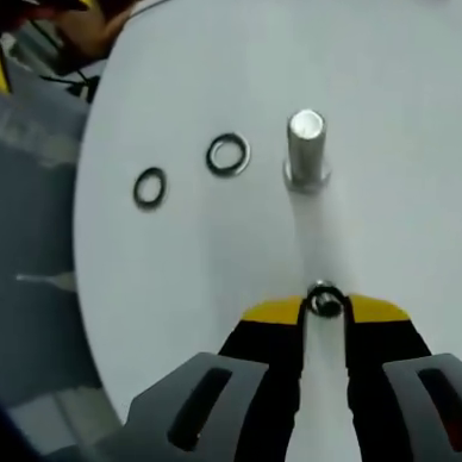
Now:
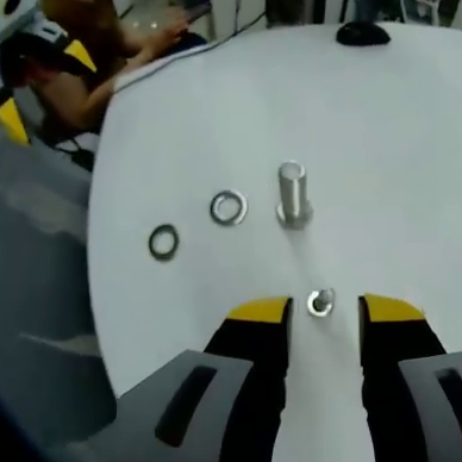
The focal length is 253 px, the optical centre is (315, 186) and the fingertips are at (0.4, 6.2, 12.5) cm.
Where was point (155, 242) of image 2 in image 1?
[140, 187]
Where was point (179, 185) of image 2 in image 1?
[176, 121]
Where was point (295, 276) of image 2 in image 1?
[295, 248]
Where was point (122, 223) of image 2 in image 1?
[112, 161]
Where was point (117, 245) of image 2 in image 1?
[103, 187]
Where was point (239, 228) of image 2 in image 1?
[239, 179]
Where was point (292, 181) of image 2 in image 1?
[305, 142]
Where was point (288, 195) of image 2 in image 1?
[299, 154]
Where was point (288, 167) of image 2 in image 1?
[303, 121]
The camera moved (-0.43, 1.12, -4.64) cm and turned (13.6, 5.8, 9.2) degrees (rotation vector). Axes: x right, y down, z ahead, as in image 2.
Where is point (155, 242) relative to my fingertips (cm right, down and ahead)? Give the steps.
Same point in image 1: (140, 187)
Lens distortion: large, but it has little effect on this depth
Corrected for the turn = (140, 187) rotated by (-13.6, -5.8, -9.2) degrees = (98, 285)
Shift in x = 98 - 155 = -57 px
Pixels from centre = 98 - 315 = -217 px
Depth = (focal length × move right - pixels from centre × move ahead) / shift = (253 × (-0.43) - (-217) × (-4.64)) / (-57) = (-108.79 - 1006.88) / (-57) = -1115.67 / (-57) = 19.6 cm
Right of the camera ≈ -14.9 cm
Down from the camera ≈ 5.2 cm
From the fingertips = (right, down, depth) - fingertips = (-14.9, 5.2, 19.6) - (0.4, 6.2, 12.5) = (-15.3, -1.0, 7.1) cm
Is that point where the fingertips would close? no
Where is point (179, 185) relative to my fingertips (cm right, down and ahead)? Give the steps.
Same point in image 1: (176, 121)
Lens distortion: large, but it has little effect on this depth
Corrected for the turn = (176, 121) rotated by (-13.6, -5.8, -9.2) degrees = (140, 206)
Shift in x = 140 - 179 = -39 px
Pixels from centre = 140 - 315 = -175 px
Depth = (focal length × move right - pixels from centre × move ahead) / shift = (253 × (-0.43) - (-175) × (-4.64)) / (-39) = (-108.79 - 812) / (-39) = -920.79 / (-39) = 23.6 cm
Right of the camera ≈ -14.2 cm
Down from the camera ≈ -0.1 cm
From the fingertips = (right, down, depth) - fingertips = (-14.2, -0.1, 23.6) - (0.4, 6.2, 12.5) = (-14.6, -6.3, 11.1) cm
Is that point where the fingertips would close? no
